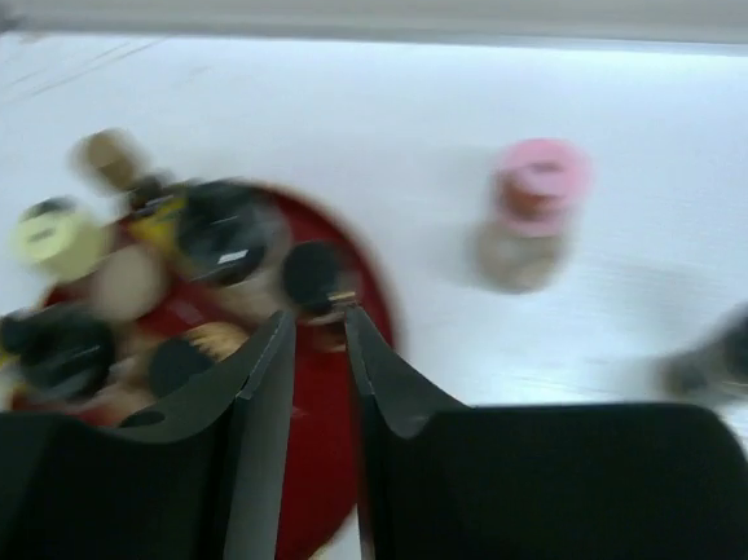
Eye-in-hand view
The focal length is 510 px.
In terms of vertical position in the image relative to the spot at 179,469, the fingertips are further up.
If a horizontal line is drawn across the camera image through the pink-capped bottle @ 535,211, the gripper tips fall below it.
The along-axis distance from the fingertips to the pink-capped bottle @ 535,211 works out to 11.1 cm.
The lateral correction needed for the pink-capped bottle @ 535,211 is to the right.
